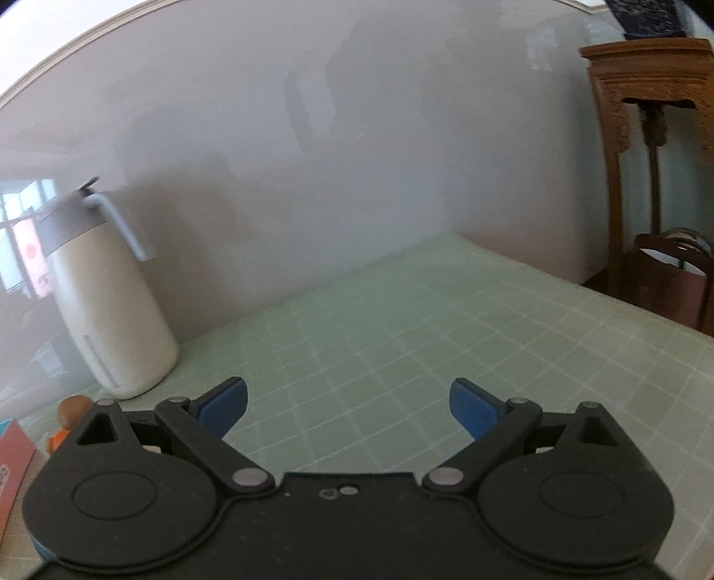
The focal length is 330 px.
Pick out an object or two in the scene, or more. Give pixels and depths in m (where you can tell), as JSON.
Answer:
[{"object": "kiwi", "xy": [74, 408], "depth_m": 0.285}, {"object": "dark wooden stand", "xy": [653, 145]}]

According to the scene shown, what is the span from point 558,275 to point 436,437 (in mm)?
661

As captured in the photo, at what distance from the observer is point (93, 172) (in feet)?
1.134

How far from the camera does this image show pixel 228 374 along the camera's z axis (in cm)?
33.5

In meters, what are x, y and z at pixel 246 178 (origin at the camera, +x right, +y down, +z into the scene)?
(-0.144, -0.174, 0.425)

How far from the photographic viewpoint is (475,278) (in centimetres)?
37.1

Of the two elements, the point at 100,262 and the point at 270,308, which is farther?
the point at 270,308

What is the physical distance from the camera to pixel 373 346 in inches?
12.33

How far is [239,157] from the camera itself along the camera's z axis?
1.352ft

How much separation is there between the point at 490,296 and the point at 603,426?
27.2cm

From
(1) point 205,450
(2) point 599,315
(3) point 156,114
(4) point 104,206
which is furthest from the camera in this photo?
(3) point 156,114

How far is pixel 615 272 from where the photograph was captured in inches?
22.25

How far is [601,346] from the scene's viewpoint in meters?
0.203

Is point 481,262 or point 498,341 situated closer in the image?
point 498,341

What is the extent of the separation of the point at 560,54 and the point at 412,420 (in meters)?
0.855

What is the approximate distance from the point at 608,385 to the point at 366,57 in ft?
1.697

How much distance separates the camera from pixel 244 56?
361 mm

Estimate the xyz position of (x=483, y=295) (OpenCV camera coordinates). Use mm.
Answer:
(140, -9, 332)
